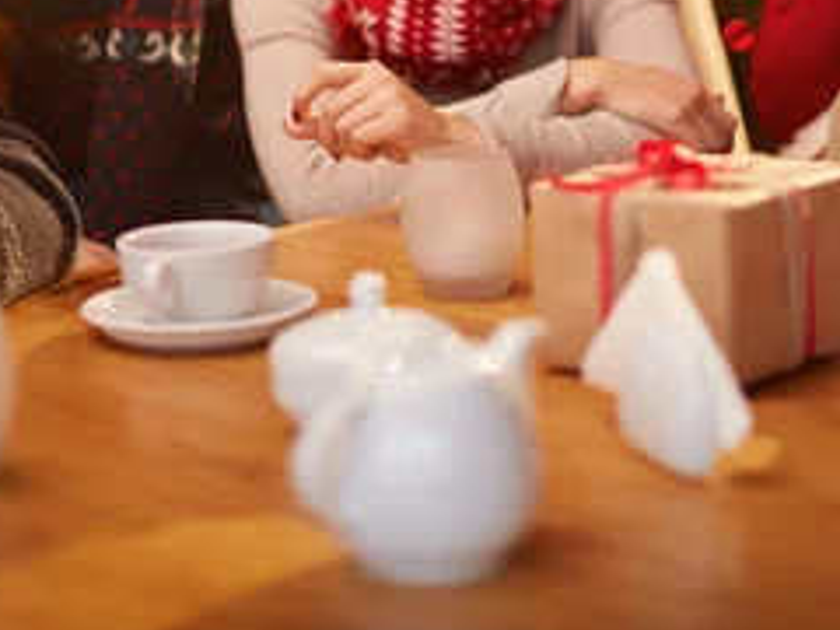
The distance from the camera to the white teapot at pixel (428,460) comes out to 1.37 m.
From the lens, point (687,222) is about 1.59 m away.
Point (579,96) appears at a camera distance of 2.32 m.
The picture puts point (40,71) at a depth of 2.63 m.
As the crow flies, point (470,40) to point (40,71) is 0.41 m.
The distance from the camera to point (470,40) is 2.44 m.
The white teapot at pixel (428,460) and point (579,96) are 0.97 m apart.
